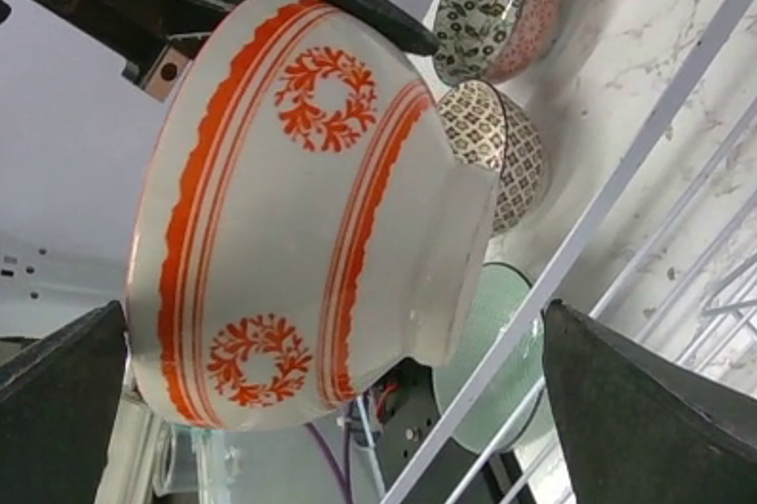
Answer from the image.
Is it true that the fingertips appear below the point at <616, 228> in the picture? yes
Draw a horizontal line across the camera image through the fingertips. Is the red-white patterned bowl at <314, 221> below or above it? above
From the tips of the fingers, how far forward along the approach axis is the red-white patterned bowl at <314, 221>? 1.2 centimeters
